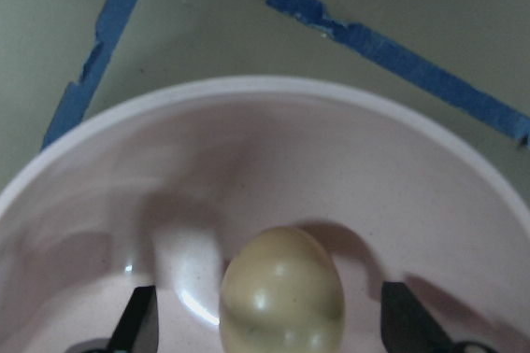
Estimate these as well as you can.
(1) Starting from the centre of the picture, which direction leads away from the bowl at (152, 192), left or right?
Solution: Right
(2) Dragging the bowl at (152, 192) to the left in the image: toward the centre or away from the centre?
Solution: Away from the centre
